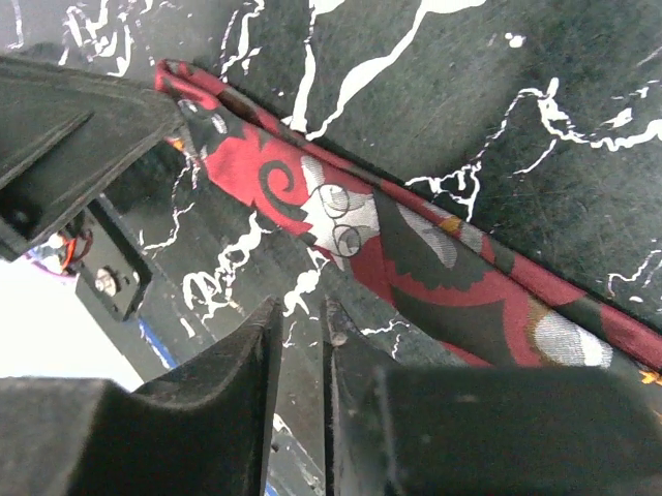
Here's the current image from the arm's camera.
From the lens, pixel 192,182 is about 21cm away.
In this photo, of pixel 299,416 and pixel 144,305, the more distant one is pixel 144,305.
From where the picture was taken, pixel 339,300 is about 19cm away.
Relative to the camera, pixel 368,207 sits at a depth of 15cm.
